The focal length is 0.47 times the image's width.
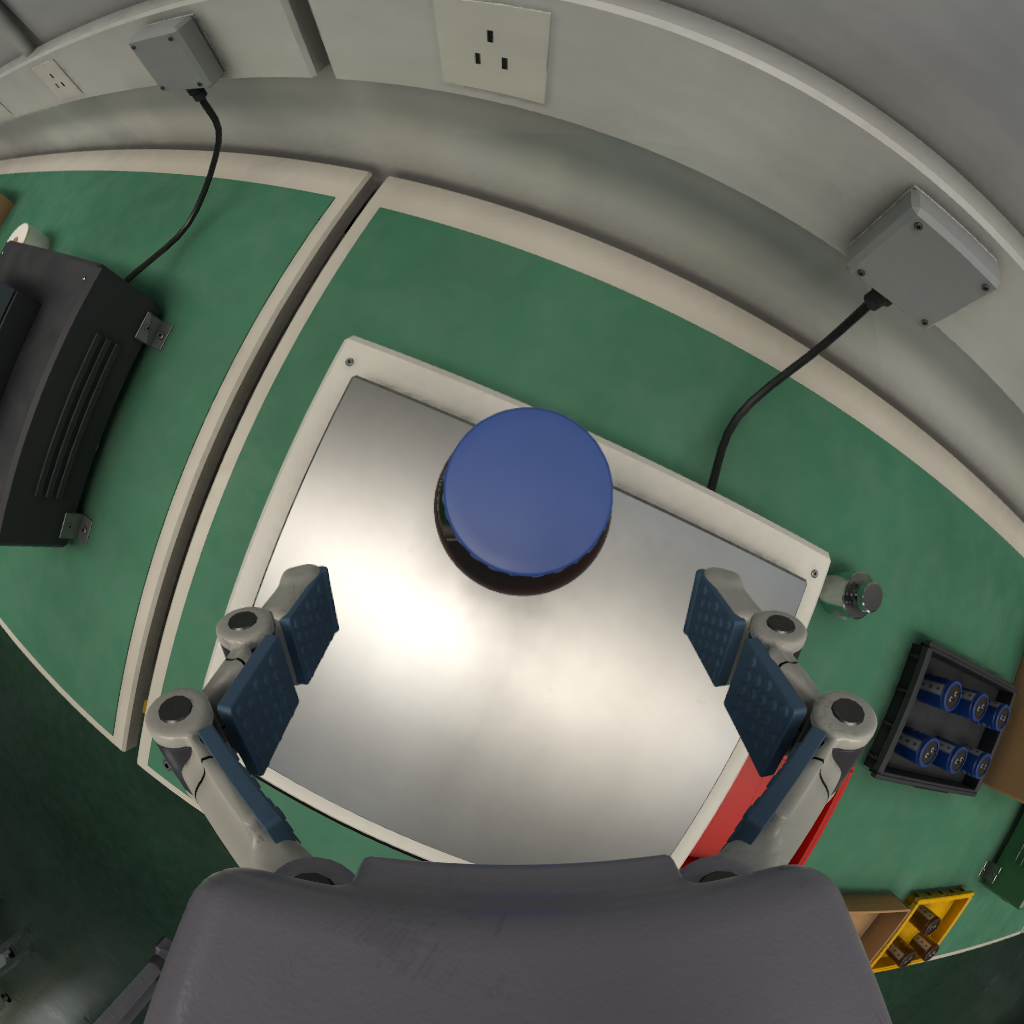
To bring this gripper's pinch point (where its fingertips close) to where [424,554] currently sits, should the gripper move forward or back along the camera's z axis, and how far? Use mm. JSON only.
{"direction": "forward", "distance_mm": 133}

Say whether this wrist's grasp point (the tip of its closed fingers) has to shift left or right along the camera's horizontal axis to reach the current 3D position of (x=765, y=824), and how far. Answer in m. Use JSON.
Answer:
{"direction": "right", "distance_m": 0.039}

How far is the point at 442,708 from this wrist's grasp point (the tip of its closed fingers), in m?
0.16

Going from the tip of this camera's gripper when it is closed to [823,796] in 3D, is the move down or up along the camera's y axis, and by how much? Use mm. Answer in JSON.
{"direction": "down", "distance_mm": 26}

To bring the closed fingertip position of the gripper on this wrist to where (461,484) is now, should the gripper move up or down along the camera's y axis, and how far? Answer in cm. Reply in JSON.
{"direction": "up", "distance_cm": 3.3}

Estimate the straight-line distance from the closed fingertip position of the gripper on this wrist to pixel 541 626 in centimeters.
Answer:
13.7

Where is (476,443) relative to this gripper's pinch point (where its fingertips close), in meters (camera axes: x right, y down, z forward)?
(-0.010, -0.045, -0.006)

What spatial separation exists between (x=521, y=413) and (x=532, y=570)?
4.3 centimetres

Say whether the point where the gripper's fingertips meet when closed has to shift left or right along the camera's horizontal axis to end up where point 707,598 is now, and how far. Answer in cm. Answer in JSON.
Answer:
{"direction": "right", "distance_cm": 5.4}

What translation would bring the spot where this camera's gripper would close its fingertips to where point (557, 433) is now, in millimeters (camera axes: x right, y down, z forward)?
(13, -48, -5)

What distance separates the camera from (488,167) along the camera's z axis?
15.49 inches

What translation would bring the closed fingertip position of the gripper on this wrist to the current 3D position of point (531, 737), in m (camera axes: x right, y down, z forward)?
(0.011, 0.107, 0.126)

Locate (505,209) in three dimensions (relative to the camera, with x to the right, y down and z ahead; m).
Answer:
(-0.007, -0.312, 0.432)

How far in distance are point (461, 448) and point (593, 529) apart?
4.2 cm

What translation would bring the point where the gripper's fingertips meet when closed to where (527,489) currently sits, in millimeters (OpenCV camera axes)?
(4, -32, -6)

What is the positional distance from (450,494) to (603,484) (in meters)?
0.04

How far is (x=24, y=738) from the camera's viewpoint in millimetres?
1135

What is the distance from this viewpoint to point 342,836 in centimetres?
38.5

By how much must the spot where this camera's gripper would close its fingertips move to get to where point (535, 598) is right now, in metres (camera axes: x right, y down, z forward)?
(0.013, 0.023, 0.132)

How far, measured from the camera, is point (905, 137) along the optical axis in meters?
0.15
